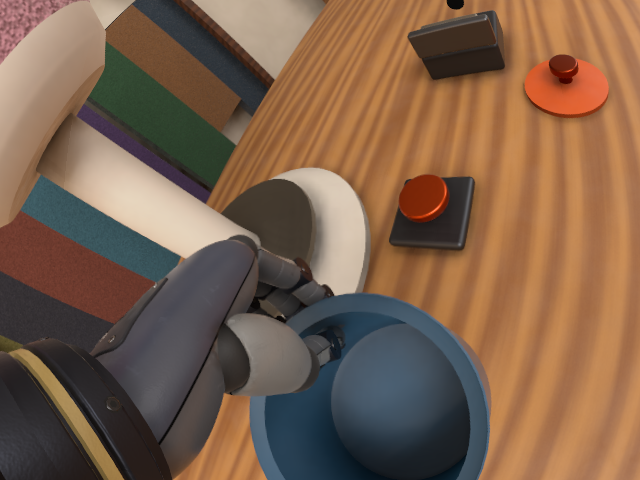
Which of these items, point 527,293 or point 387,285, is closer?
point 527,293

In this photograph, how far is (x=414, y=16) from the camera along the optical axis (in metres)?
0.725

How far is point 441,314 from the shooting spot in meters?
0.367

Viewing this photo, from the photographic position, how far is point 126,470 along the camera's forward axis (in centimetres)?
4.5

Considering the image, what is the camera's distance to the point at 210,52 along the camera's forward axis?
1.464m

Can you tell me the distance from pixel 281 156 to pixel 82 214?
945 millimetres

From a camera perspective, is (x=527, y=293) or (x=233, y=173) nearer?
(x=527, y=293)

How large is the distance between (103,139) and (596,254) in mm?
609

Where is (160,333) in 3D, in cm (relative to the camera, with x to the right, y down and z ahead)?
(-4.2, 2.5, 7.8)

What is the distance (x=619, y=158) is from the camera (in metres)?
0.287

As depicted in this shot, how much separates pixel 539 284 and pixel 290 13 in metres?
2.482

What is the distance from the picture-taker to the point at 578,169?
323mm

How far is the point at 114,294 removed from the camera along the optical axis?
1.211m

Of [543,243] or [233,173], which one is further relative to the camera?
[233,173]

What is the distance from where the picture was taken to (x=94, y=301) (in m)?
1.142

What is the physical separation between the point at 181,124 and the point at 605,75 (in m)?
1.569

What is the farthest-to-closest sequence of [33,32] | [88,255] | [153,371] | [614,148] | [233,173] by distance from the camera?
[88,255]
[233,173]
[614,148]
[33,32]
[153,371]

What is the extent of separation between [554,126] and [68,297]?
157.8 centimetres

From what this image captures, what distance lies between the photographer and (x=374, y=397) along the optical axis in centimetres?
21.6

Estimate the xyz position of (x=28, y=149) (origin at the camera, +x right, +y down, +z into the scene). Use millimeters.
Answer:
(-278, -86, 217)

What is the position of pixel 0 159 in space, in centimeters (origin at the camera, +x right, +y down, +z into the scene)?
(-28.7, -7.2, 18.9)

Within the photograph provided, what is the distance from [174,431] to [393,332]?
7.25 inches

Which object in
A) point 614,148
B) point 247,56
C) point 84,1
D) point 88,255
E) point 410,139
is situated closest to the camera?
point 84,1
